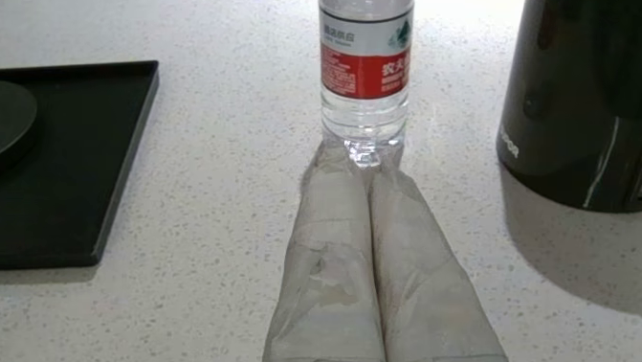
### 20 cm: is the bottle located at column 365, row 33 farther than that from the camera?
Yes.

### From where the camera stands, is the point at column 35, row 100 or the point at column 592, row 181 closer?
The point at column 592, row 181.

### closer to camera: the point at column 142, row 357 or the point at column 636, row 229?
The point at column 142, row 357.

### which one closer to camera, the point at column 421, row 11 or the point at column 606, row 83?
The point at column 606, row 83.

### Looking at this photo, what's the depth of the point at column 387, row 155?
45.4 cm.

